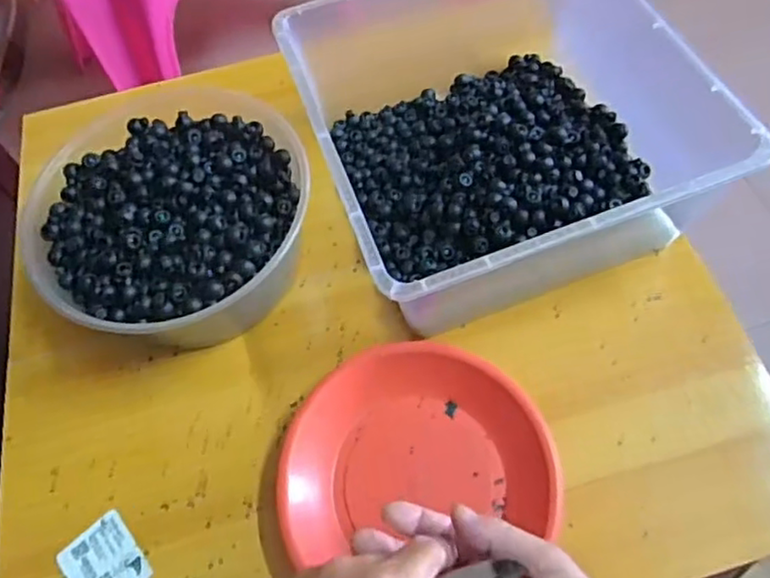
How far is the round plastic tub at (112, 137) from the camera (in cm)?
59.5
